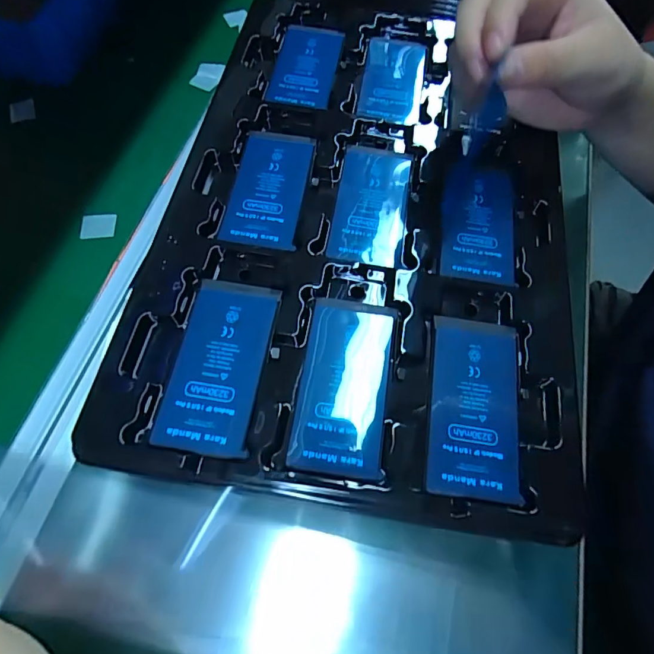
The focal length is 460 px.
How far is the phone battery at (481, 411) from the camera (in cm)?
22.2
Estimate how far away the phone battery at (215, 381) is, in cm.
22.4
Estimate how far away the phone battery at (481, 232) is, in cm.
27.2
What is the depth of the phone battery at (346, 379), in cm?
22.3
